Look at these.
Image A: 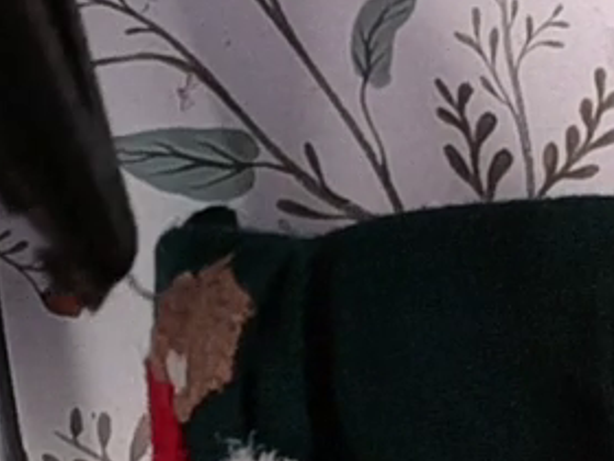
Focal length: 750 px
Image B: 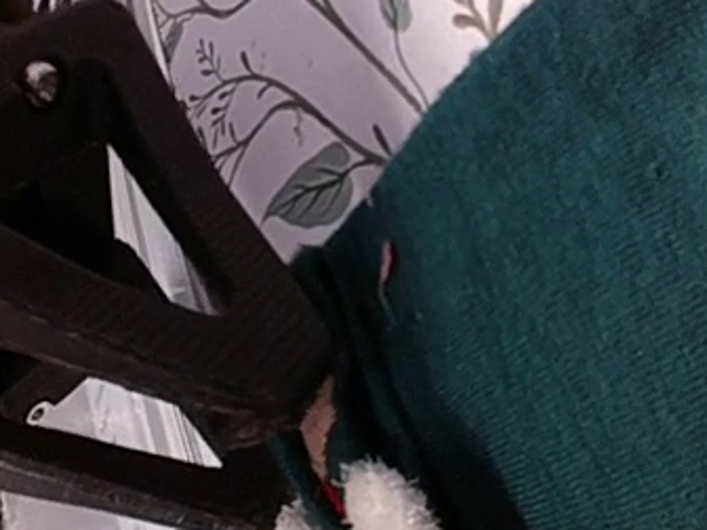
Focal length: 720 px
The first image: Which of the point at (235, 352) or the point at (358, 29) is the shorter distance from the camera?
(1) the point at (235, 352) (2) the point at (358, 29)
(1)
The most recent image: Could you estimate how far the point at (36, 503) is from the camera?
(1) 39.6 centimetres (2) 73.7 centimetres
(1)
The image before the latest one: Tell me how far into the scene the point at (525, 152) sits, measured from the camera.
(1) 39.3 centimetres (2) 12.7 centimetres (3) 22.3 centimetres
(2)
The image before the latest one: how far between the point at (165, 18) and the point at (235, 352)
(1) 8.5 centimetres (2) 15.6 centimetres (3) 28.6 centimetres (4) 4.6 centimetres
(1)
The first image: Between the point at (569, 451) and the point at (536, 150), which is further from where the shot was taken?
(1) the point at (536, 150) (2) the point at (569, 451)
(1)
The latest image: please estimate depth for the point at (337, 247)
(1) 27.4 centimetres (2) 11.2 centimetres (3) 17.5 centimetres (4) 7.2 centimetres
(2)
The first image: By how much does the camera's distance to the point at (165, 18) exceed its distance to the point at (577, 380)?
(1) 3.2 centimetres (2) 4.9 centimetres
(2)
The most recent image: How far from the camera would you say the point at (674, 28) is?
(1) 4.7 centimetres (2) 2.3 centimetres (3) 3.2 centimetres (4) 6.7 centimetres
(4)
